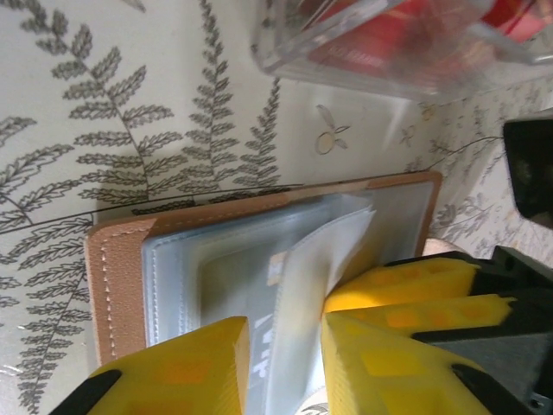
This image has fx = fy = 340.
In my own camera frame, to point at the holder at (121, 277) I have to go up.
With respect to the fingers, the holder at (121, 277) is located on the left.
